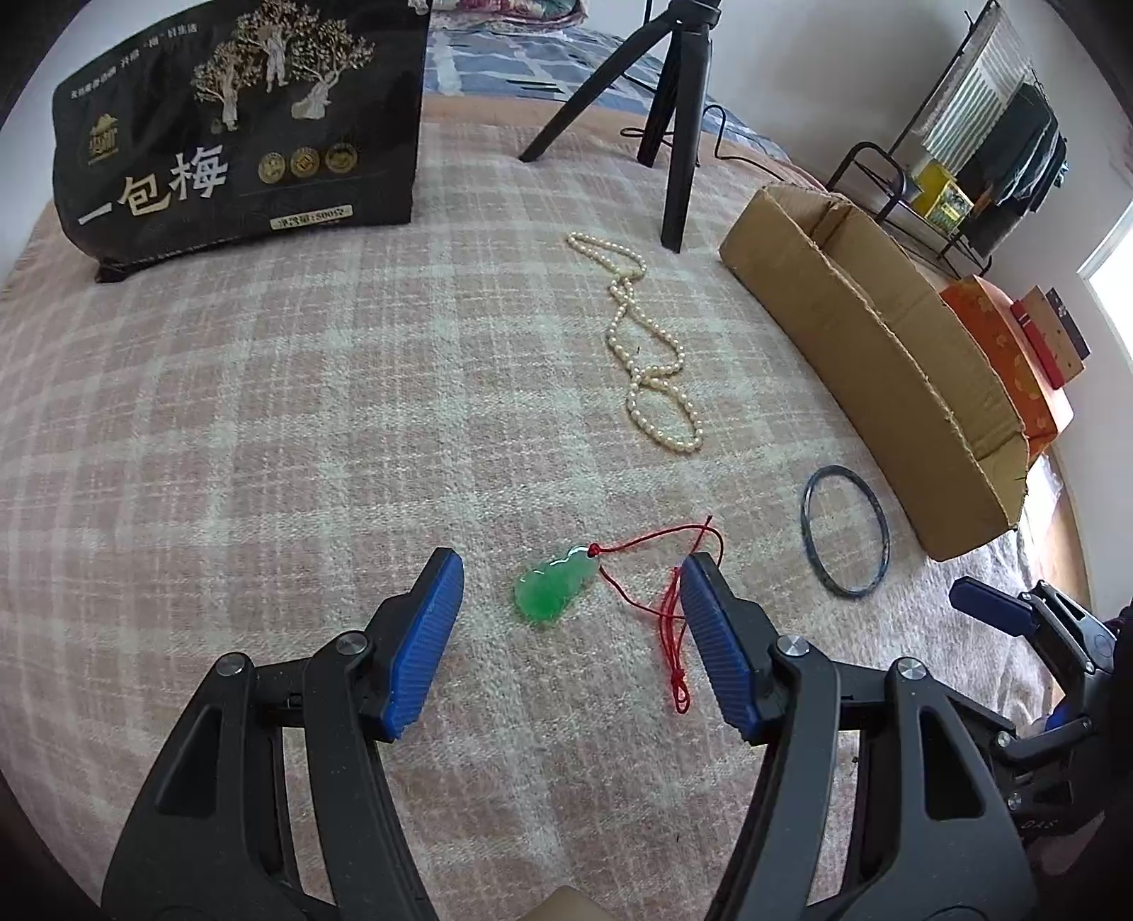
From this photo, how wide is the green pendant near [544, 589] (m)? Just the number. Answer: 0.017
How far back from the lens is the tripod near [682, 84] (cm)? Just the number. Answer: 19.3
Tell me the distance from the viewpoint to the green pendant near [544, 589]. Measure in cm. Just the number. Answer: 13.9
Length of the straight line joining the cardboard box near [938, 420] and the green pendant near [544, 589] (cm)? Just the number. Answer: 20.9
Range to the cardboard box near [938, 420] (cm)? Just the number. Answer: 16.4
